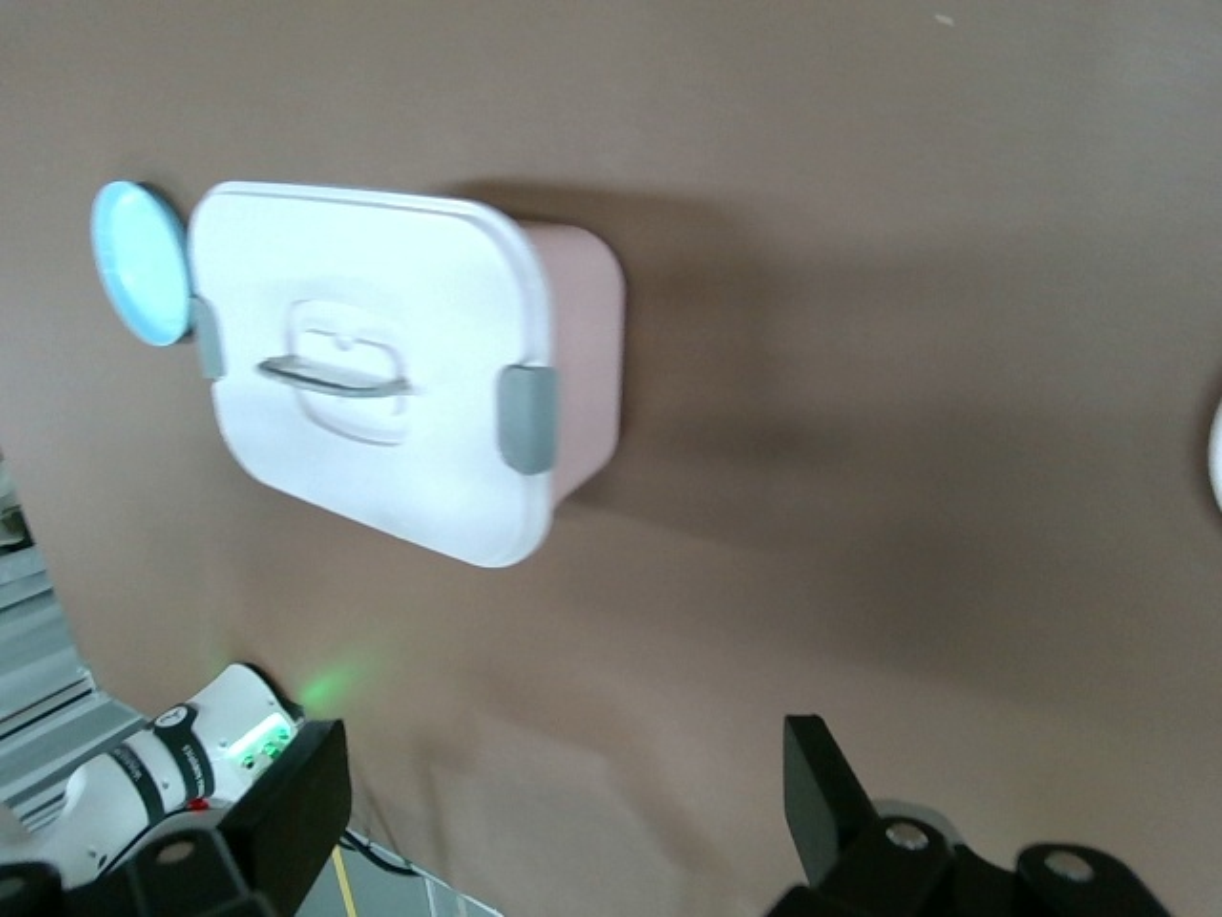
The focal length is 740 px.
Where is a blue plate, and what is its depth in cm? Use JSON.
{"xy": [138, 230], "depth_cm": 83.7}
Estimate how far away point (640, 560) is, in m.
0.622
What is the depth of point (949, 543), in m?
0.483
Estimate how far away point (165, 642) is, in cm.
120.3
